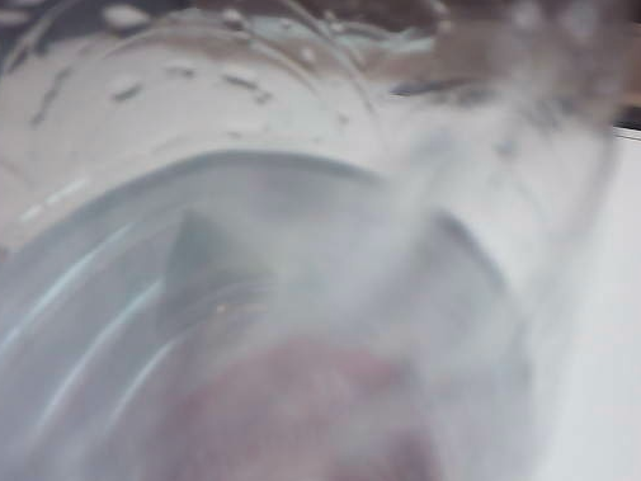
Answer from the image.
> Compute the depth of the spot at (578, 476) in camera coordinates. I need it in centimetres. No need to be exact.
Roughly 19 cm from the viewpoint.
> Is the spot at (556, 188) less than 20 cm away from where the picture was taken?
nope
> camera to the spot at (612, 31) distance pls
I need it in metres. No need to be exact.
Maybe 0.50 m.
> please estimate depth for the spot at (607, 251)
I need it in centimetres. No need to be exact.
29 cm, roughly.
